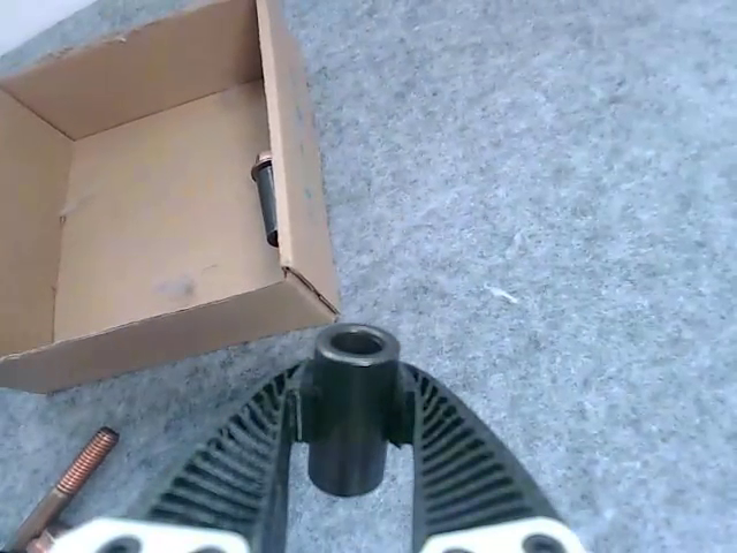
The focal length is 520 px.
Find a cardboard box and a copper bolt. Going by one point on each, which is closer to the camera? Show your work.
Cardboard box: at (139, 264), depth ≈ 25.7 cm
Copper bolt: at (104, 440), depth ≈ 22.1 cm
Compare the depths: 22.1 < 25.7
Closer: copper bolt
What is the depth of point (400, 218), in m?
0.23
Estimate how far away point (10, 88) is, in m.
0.26
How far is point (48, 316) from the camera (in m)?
0.25
